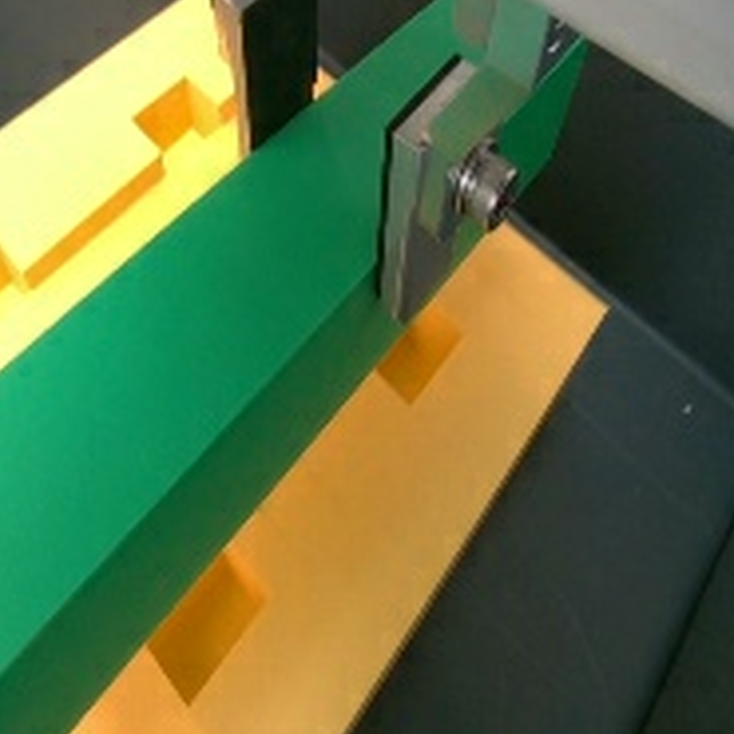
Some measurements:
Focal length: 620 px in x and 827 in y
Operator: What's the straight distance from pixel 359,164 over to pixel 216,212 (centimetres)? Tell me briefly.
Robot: Roughly 3.4 cm.
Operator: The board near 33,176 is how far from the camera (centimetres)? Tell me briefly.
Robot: Close to 24.4 cm.
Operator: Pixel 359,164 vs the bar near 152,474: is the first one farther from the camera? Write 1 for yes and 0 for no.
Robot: 1
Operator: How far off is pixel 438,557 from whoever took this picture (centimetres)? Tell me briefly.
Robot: Roughly 19.9 cm from the viewpoint.
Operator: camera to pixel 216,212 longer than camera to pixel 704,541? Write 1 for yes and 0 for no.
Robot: 0
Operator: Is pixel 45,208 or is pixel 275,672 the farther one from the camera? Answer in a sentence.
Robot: Pixel 45,208 is deeper.
